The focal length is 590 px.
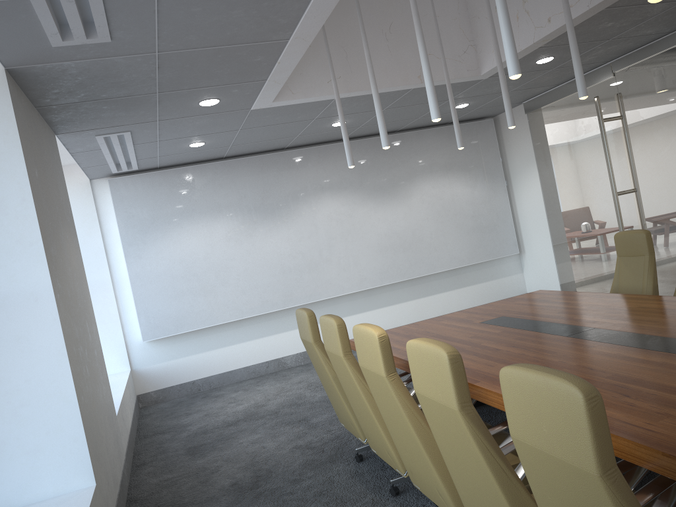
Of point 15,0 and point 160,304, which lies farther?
point 160,304

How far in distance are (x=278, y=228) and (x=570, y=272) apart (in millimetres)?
4807

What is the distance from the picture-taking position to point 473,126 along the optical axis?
1039 centimetres

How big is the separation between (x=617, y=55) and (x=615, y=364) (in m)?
5.66

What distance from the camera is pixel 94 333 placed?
5566mm

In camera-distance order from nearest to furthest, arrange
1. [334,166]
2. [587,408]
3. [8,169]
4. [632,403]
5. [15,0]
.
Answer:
[587,408]
[632,403]
[15,0]
[8,169]
[334,166]

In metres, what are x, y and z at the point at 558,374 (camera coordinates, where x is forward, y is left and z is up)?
(1.76, -0.66, -0.36)

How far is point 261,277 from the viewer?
922cm

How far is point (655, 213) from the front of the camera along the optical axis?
772 cm

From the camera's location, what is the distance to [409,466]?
11.9ft

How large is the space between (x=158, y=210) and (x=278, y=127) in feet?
7.96

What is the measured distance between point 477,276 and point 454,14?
4.98 metres

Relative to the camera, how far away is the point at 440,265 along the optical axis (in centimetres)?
1012

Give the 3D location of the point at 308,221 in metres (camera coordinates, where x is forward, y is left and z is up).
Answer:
(9.47, 0.48, 0.52)

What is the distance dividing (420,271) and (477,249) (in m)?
1.17

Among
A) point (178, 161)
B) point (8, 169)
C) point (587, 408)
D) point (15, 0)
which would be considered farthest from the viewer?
point (178, 161)

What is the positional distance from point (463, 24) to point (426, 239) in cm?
396

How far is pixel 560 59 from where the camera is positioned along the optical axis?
7150mm

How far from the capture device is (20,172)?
13.0 feet

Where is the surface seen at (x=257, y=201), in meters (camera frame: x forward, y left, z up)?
(9.23, 1.28, 0.83)

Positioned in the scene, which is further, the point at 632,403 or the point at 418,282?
the point at 418,282

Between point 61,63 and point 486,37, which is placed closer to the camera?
point 61,63

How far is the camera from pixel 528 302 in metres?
5.92
